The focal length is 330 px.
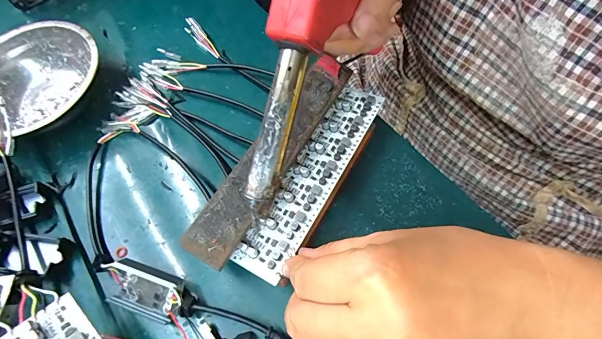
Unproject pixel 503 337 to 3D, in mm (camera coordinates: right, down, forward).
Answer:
(88, 73, 144)

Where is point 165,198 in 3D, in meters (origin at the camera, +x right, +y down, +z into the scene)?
(-0.113, 0.024, 0.281)

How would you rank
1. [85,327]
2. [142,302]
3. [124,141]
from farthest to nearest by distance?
[124,141] > [142,302] > [85,327]

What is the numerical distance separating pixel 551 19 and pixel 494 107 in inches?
3.04

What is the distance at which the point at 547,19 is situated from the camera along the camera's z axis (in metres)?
0.19

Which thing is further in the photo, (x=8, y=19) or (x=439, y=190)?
(x=8, y=19)

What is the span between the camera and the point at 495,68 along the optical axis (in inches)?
9.57

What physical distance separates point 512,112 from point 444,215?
92 mm

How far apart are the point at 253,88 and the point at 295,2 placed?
167 mm

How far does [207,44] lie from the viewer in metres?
0.35

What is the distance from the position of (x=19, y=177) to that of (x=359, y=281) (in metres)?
0.32

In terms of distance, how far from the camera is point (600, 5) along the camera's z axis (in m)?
0.18

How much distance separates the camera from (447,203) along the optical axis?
262 millimetres

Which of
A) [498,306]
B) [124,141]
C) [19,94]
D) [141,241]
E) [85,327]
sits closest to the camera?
[498,306]

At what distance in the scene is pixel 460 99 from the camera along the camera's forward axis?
296 millimetres

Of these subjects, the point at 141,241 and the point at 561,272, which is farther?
the point at 141,241

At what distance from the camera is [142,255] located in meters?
0.26

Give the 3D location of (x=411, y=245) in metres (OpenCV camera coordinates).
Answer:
(0.050, 0.035, 0.151)

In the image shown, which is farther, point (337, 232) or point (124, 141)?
point (124, 141)

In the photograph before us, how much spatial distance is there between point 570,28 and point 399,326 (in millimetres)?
195

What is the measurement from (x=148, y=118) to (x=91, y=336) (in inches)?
7.51

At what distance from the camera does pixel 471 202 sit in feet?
0.86

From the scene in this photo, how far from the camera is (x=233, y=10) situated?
376mm
